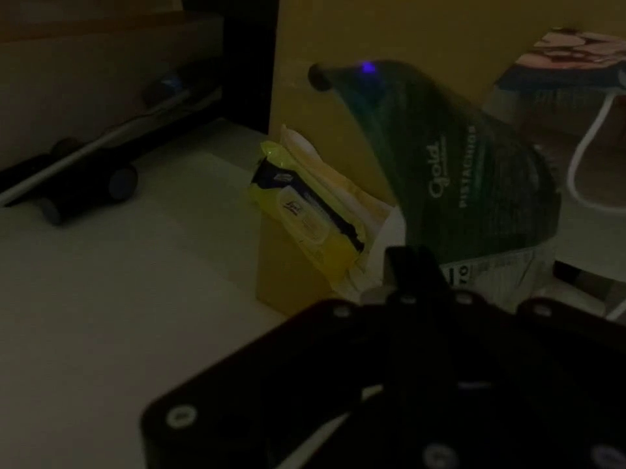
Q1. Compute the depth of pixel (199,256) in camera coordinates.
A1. Around 41.1 inches.

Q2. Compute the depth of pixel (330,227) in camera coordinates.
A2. Around 28.6 inches.

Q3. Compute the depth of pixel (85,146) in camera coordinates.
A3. Around 44.2 inches.

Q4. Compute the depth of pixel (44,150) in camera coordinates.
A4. Around 44.5 inches.

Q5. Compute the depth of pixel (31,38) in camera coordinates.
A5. Around 37.2 inches.

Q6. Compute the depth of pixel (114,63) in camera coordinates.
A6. Around 46.5 inches.

